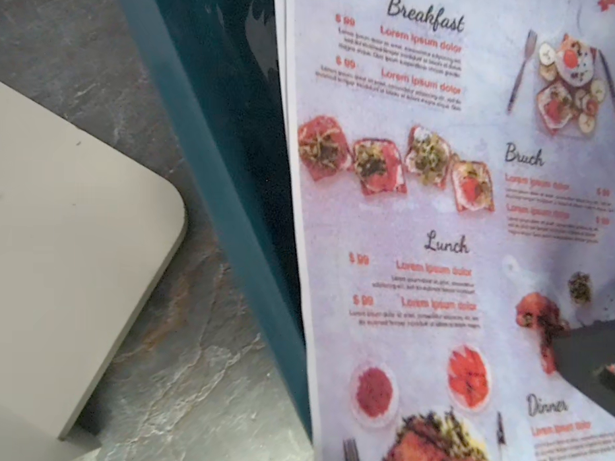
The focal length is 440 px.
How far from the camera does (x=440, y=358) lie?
13.4cm

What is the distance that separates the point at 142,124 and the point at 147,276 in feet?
0.187

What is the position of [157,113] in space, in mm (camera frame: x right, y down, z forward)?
(-59, -42, 180)

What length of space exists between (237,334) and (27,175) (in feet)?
0.316

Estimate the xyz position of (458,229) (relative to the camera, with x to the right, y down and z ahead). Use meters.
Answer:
(0.050, 0.000, 0.148)

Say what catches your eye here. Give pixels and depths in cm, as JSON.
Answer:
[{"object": "top SPECIAL MENU sheet", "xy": [462, 229], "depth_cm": 14.8}]

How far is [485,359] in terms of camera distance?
0.139 metres

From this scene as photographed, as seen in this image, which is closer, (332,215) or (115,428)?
(332,215)

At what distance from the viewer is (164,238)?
16.8 cm

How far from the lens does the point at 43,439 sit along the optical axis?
0.137 m

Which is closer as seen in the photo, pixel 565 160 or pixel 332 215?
pixel 332 215

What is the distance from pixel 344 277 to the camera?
0.420ft

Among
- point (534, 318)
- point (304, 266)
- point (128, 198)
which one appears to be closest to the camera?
point (304, 266)

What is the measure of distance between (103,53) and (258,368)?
0.427 ft

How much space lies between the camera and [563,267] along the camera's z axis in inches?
6.30

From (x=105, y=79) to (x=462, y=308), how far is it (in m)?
0.156

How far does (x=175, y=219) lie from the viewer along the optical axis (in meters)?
0.170

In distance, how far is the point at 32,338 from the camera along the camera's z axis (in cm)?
15.4
